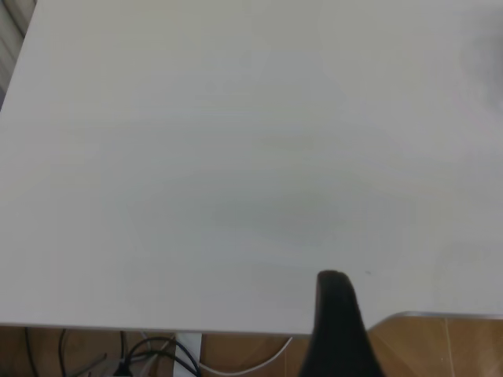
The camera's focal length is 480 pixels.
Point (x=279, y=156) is 0 mm above the table.
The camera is 475 mm above the table.
